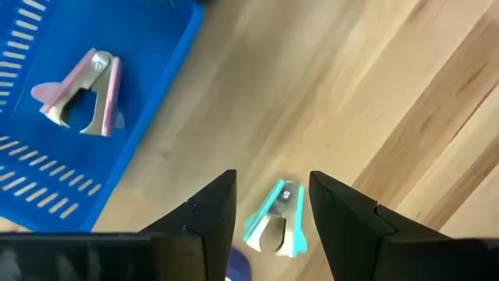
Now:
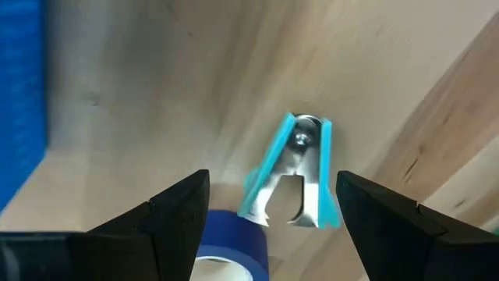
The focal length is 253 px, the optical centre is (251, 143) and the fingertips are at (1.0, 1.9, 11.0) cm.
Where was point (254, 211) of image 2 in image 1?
[252, 239]
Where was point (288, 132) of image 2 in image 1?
[280, 189]
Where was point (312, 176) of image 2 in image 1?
[290, 221]
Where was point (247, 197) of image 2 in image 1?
[248, 231]
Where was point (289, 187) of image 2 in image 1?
[275, 228]
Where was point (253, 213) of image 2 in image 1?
[251, 240]
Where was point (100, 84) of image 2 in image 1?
[172, 145]
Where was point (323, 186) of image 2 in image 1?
[296, 229]
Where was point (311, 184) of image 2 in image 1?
[289, 228]
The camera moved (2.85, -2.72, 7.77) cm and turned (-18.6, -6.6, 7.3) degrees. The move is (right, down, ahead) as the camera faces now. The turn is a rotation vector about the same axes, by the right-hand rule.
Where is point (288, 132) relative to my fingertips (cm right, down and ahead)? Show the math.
Match in image 1: (280, 189)
Lens distortion: small
Corrected for the turn = (280, 189) rotated by (18.6, 6.6, -7.3) degrees = (311, 100)
Shift in y = 100 - 132 = -32 px
Pixels from centre = 100 - 143 = -43 px
Depth = (focal length * move down - pixels from centre * move ahead) / shift = (253 * (-2.72) - (-43) * 7.77) / (-32) = (-688.16 - (-334.11)) / (-32) = -354.05 / (-32) = 11.1 cm
Right of the camera = (x - centre x) * depth / focal length = (288 - 251) * 11.1 / 253 = 1.6 cm
Down from the camera = (y - centre y) * depth / focal length = (132 - 143) * 11.1 / 253 = -0.5 cm
Offset = (right, down, depth) - fingertips = (1.6, -0.5, 11.1) - (1.0, 1.9, 11.0) = (0.6, -2.4, 0.1) cm
Between the fingers? no
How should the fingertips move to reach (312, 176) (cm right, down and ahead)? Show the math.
Match in image 1: (290, 221)
Lens distortion: small
Corrected for the turn = (290, 221) rotated by (18.6, 6.6, -7.3) degrees = (323, 130)
Shift in y = 130 - 176 = -46 px
Pixels from centre = 130 - 143 = -13 px
Depth = (focal length * move down - pixels from centre * move ahead) / shift = (253 * (-2.72) - (-13) * 7.77) / (-46) = (-688.16 - (-101.01)) / (-46) = -587.15 / (-46) = 12.8 cm
Right of the camera = (x - centre x) * depth / focal length = (312 - 251) * 12.8 / 253 = 3.1 cm
Down from the camera = (y - centre y) * depth / focal length = (176 - 143) * 12.8 / 253 = 1.7 cm
Offset = (right, down, depth) - fingertips = (3.1, 1.7, 12.8) - (1.0, 1.9, 11.0) = (2.1, -0.2, 1.8) cm
Between the fingers? no
